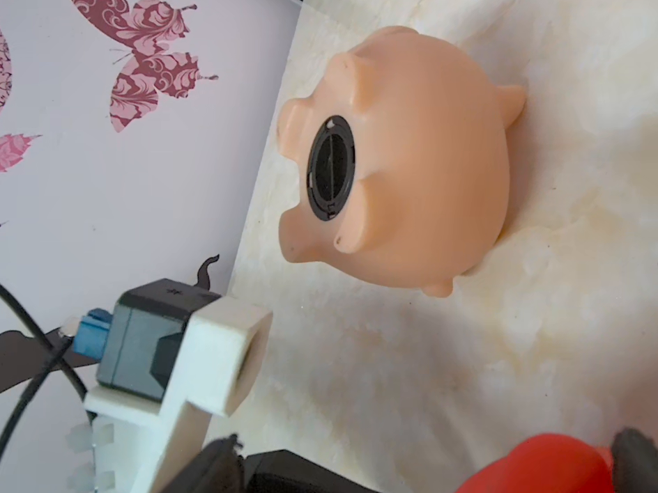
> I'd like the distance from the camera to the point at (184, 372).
6.7 in
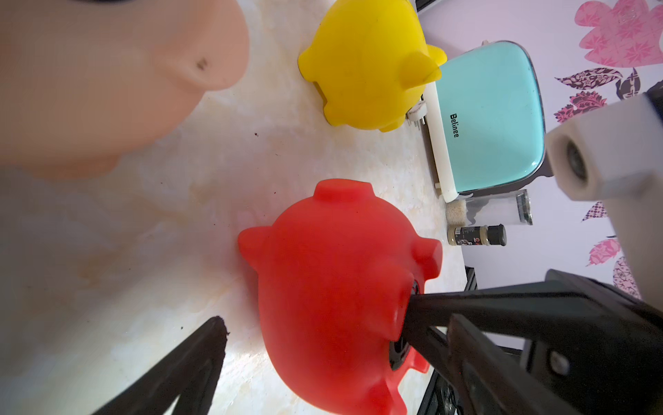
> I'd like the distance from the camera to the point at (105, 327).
4.1 in
